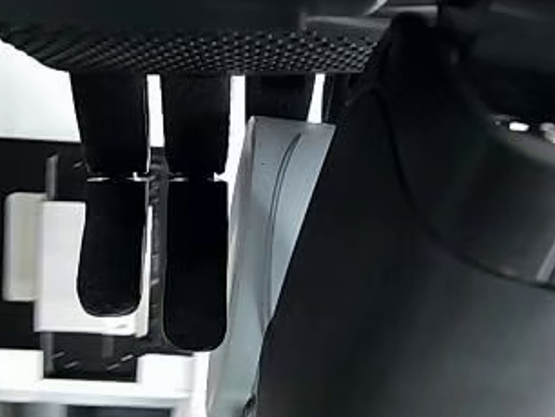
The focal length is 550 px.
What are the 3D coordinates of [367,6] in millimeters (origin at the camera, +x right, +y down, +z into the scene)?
(10, -22, 59)

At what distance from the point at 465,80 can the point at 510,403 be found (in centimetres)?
4.0

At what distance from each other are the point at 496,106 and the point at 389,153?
1.3 cm

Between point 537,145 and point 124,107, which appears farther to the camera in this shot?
point 124,107

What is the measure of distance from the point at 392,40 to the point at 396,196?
0.02m

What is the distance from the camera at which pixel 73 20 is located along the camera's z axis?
0.06 meters

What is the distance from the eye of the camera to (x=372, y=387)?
2.94 inches

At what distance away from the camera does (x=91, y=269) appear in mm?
136

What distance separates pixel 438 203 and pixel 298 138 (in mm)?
66

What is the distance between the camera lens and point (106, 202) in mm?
140

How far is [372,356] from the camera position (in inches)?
2.87

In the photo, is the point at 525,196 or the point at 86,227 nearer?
the point at 525,196

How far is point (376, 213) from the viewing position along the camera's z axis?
6.8 centimetres

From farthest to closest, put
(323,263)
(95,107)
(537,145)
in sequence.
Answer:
(95,107)
(323,263)
(537,145)

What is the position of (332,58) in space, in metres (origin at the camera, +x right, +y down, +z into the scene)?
(0.009, -0.025, 0.091)

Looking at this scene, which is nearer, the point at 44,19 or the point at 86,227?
the point at 44,19

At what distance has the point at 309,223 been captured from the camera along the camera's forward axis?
0.275 feet

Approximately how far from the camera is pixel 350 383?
0.250 ft

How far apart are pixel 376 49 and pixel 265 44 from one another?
20mm

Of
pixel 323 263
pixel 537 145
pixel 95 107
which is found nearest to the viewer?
pixel 537 145

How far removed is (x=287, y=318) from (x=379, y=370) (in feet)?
0.06

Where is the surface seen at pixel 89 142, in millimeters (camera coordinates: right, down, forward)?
(-48, -17, 134)

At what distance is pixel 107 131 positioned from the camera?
0.13 m
